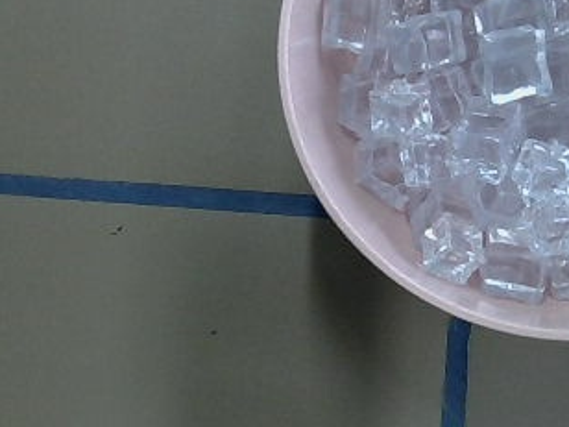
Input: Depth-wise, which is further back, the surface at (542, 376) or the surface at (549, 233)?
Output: surface at (542, 376)
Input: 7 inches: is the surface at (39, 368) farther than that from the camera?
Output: Yes
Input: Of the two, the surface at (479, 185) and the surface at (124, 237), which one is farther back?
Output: surface at (124, 237)
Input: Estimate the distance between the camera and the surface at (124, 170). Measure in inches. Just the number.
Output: 16.2
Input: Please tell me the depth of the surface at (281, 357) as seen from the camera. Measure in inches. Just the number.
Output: 15.3
